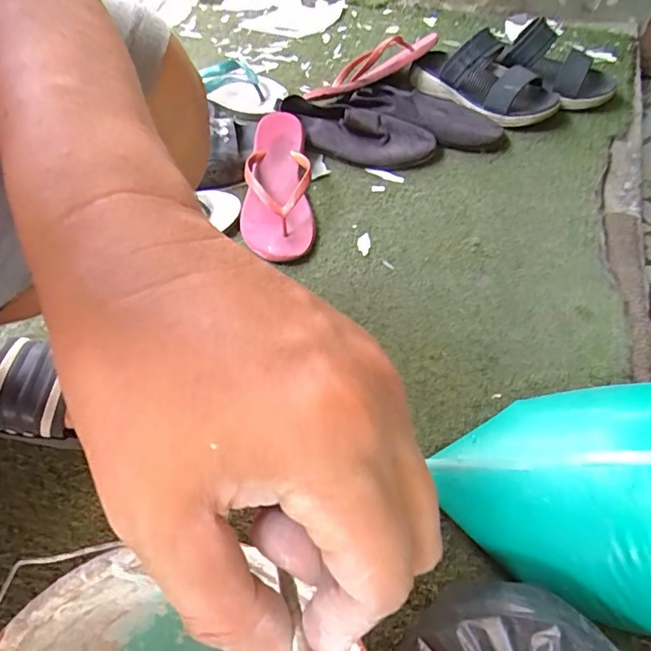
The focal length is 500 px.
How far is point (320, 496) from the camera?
0.344ft

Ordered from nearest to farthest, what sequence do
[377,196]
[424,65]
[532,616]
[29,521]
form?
[532,616]
[29,521]
[377,196]
[424,65]

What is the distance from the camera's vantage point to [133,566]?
12.11 inches

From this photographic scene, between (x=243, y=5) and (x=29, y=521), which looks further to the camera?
(x=243, y=5)

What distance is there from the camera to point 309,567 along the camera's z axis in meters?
0.137

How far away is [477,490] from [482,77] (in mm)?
684

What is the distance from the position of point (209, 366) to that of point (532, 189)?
2.272 ft

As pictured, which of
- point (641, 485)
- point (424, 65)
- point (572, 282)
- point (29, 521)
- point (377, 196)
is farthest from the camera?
point (424, 65)

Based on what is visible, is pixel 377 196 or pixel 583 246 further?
pixel 377 196

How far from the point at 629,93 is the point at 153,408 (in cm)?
95.6

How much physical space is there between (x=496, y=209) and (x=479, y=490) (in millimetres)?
400

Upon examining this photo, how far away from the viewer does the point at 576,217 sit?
25.76 inches

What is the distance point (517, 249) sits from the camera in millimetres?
632

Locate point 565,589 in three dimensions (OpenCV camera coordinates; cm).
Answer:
(18.1, 19.9, 37.5)

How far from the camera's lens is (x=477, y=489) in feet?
1.380

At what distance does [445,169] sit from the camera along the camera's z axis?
72.1 cm

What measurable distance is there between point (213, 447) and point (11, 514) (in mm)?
484

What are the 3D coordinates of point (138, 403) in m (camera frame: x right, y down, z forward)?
(-0.042, 0.017, 0.111)

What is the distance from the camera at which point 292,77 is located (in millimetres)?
918

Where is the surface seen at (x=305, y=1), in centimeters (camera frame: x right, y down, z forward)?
(-4.7, -78.0, 119.7)

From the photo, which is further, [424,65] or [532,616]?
[424,65]

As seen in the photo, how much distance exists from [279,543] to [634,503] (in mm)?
328

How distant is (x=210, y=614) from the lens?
0.123 meters
